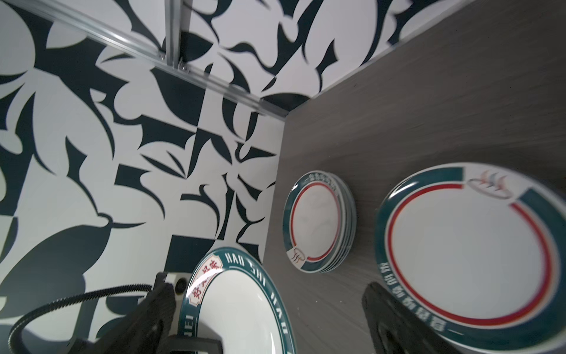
Q: If the hand keeps moving straight where it points, how far until the fingertips are level with the small plate near [233, 310]? In m, please. Roughly is fine. Leave out the unit.
A: 0.07
Q: fingers to the top plate near [470, 227] how far
In m, please. Roughly is fine. Leave out the unit.
A: 0.25
Q: Where is the small plate near [233, 310] vertically relative to where my hand is pointing, in the wrist camera image? In m, please. Roughly is fine.
A: down: 0.13
Q: Estimate the left/right move needed to align the gripper with the small plate near [233, 310]. In m, please. Roughly is fine.
A: left: 0.04
